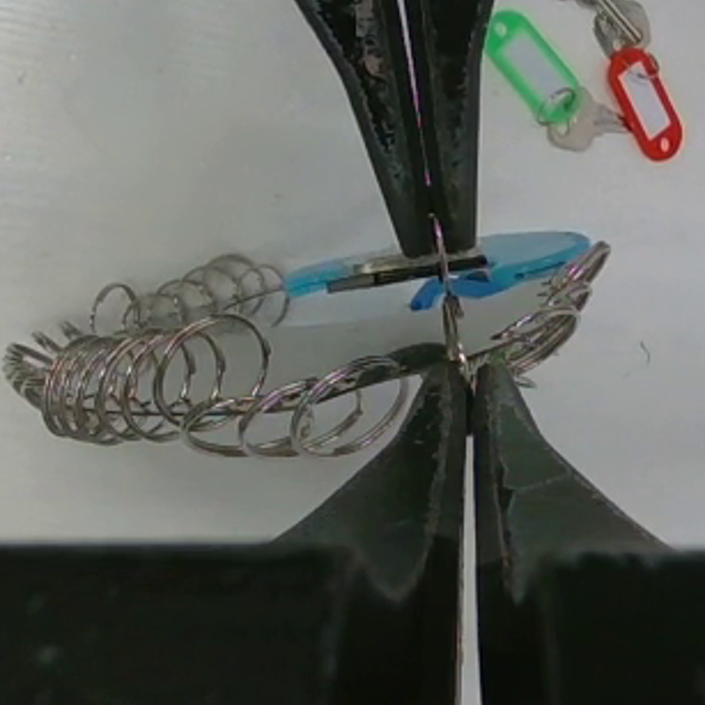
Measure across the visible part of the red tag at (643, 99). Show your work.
True size: about 4.8 cm
Endpoints: (623, 49), (668, 160)
Size in pixels = sqrt((668 - 623)^2 + (160 - 49)^2) = 120 px
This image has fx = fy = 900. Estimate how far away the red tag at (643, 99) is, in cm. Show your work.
Distance from the camera = focal length * true size / size in pixels = 900 * 4.8 / 120 = 36.0 cm
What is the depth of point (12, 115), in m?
0.269
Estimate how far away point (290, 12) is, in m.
0.303
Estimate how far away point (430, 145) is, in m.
0.128
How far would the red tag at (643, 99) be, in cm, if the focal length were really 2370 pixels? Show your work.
Distance from the camera = focal length * true size / size in pixels = 2370 * 4.8 / 120 = 94.8 cm
